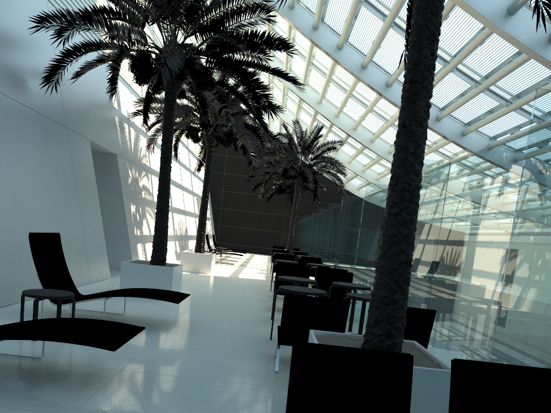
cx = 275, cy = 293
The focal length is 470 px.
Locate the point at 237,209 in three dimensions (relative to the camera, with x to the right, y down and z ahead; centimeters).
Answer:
(-277, -603, 3373)

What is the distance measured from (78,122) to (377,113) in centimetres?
1158

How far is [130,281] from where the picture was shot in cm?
900

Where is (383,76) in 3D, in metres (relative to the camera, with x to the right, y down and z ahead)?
(3.39, -6.84, 14.73)

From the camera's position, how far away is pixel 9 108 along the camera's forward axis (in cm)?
761

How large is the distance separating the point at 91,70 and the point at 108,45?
11.6 feet

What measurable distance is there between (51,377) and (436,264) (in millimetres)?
4646

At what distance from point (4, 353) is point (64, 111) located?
6993 mm

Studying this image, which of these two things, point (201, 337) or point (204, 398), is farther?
point (201, 337)

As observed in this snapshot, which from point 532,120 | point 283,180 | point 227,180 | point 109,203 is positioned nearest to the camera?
point 532,120

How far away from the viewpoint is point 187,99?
1414cm

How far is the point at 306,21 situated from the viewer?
1451 centimetres

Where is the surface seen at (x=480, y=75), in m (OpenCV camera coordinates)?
(5.23, -5.56, 11.95)

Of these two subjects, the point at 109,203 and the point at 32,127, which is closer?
the point at 32,127

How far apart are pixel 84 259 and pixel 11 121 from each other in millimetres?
3127

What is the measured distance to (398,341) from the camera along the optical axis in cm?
384

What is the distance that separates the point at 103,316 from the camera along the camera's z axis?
6970 millimetres

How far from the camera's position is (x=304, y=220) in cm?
2572

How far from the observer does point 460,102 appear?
13061 mm

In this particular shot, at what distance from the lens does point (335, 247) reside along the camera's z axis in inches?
574

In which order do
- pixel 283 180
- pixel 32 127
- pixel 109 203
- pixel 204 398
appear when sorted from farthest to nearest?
pixel 283 180 > pixel 109 203 > pixel 32 127 > pixel 204 398

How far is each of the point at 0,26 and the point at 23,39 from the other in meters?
0.75

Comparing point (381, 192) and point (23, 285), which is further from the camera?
point (381, 192)
